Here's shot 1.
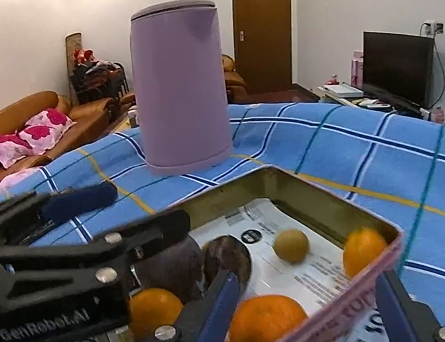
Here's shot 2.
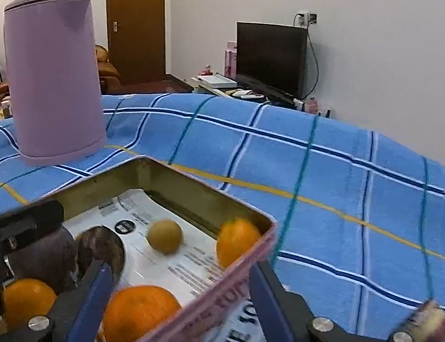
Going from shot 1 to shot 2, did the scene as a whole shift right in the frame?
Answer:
No.
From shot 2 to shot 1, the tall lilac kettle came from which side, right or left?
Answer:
Left.
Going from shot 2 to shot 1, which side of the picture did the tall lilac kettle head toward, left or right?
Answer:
Right.
